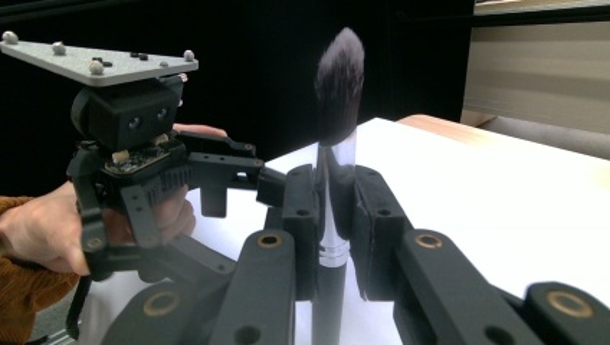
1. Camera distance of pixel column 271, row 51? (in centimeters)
Approximately 110.2 cm.
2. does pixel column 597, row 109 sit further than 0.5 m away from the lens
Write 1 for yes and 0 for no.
1
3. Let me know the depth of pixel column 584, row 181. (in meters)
Approximately 0.357 m.
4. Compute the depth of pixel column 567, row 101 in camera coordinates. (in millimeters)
Approximately 1227 mm.
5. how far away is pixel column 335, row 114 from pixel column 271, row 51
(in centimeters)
Approximately 111.0 cm.
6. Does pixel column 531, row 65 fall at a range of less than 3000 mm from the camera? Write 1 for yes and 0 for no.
1
